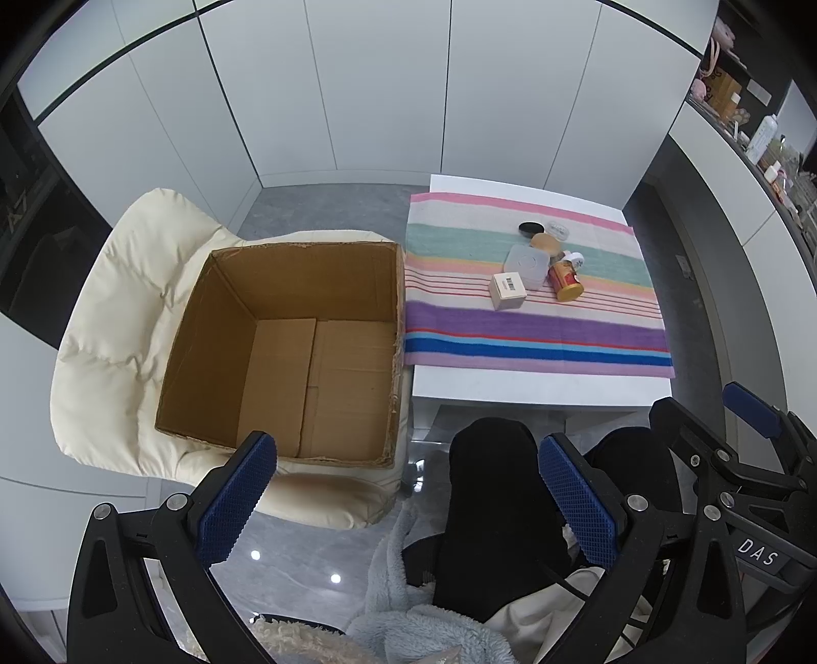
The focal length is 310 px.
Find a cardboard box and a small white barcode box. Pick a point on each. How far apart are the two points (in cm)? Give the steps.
Cardboard box: at (287, 344), depth ≈ 56.6 cm
Small white barcode box: at (509, 293), depth ≈ 51.5 cm
Gap in the image plane ≈ 41.1 cm
Depth gap = 56.6 - 51.5 = 5.1 cm
Total distance = √(gap in the image plane² + depth gap²) = √(41.1² + 5.1²) = 41.4 cm
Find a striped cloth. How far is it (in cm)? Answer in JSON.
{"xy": [460, 238], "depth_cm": 61.4}
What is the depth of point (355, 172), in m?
1.266
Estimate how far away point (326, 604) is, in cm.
69.7
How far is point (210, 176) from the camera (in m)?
0.949
